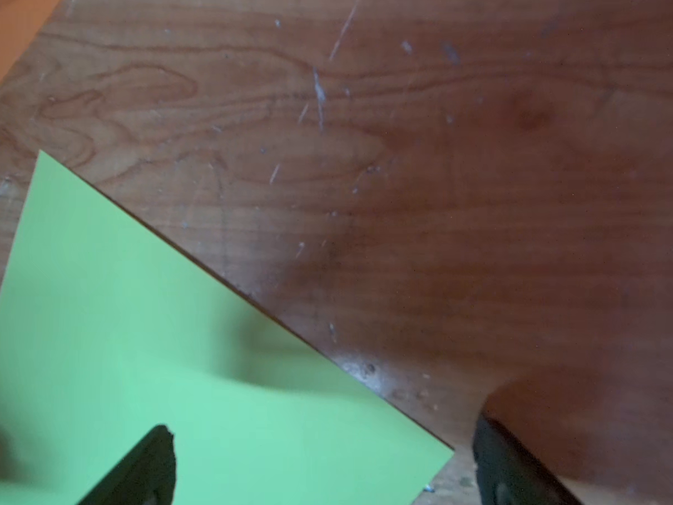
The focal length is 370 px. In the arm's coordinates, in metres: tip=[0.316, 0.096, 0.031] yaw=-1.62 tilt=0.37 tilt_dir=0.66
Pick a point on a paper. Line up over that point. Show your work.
Paper: pixel (122, 346)
Where the gripper would land: (343, 400)
Offset right in the image ≈ -0.078 m
Offset up in the image ≈ 0.006 m
Image right, in the arm's axes = (cos(yaw), sin(yaw)) = (cos(-1.62), sin(-1.62)) = (-0.049, -0.999)
Image up, in the arm's axes = (-sin(yaw), cos(yaw)) = (0.999, -0.049)
Move = offset right × image right + offset up × image up = -0.078 × (-0.049, -0.999) + 0.006 × (0.999, -0.049) = (0.010, 0.078) m
Goal = tip + move = (0.316, 0.096) + (0.010, 0.078) = (0.326, 0.174) m
Length of the move = √(0.010² + 0.078²) = 0.079 m
Lined up before the move (within 0.02 m)? 0.079 ≥ 0.02, so no
